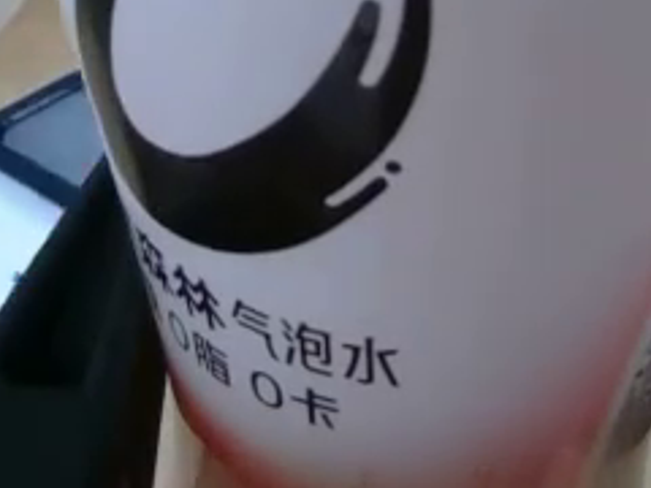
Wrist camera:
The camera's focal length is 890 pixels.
**What's the camera's distance to point x=592, y=218? I need it in inches.**
2.5 inches

**What's the camera's distance to point x=1, y=277? I need it in inches.**
12.0 inches

**What depth does the camera see point x=562, y=223 at? I need it in inches.**
2.5 inches

**For this image, determine the depth of point x=221, y=239. I need it in inches.**
2.8 inches

**If I'm looking through this camera, how far away is point x=33, y=226? I need it in inches.**
11.3 inches

